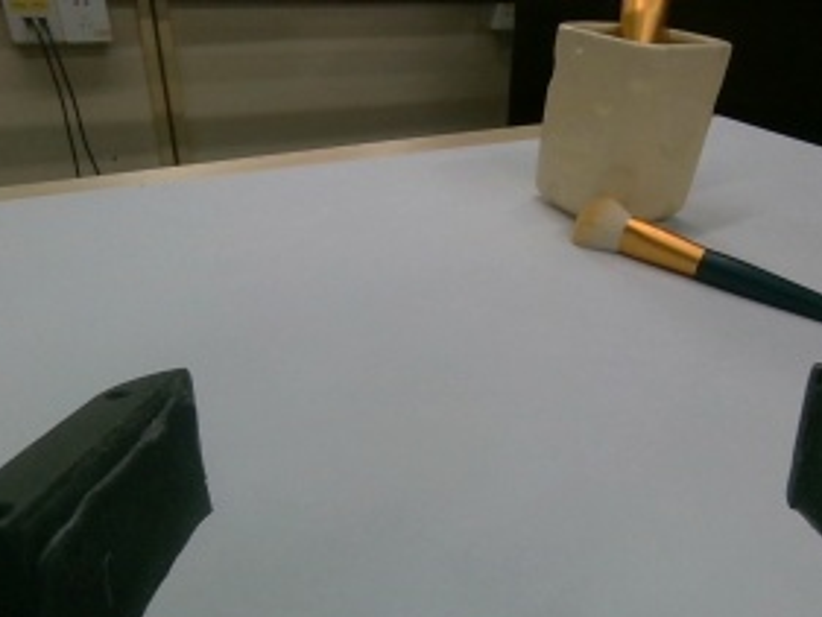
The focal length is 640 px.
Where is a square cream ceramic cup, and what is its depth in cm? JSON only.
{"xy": [633, 92], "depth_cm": 34.9}
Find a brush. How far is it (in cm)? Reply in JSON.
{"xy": [606, 229], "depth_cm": 36.7}
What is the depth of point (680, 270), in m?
0.353
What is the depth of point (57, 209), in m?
0.371
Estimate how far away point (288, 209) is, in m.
0.396
